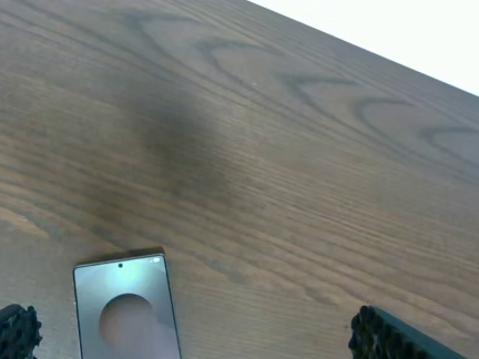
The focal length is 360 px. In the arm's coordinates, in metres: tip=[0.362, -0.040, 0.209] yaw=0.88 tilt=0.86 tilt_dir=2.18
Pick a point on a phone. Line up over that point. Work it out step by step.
Phone: pixel (130, 347)
Where the gripper would land: (115, 332)
Error right in the image ≈ 0.013 m
Error up in the image ≈ -0.010 m
Image right, in the arm's axes = (cos(yaw), sin(yaw)) = (cos(0.88), sin(0.88)) = (0.637, 0.771)
Image up, in the arm's axes = (-sin(yaw), cos(yaw)) = (-0.771, 0.637)
Move = error right · image right + error up · image up = 0.013 · (0.637, 0.771) + (-0.010) · (-0.771, 0.637) = (0.016, 0.004) m
New position = tip + move = (0.362, -0.040) + (0.016, 0.004) = (0.378, -0.036) m
Distance to move = √(0.016² + 0.004²) = 0.016 m
Lined up already (within 0.02 m)? 0.016 < 0.02, so yes
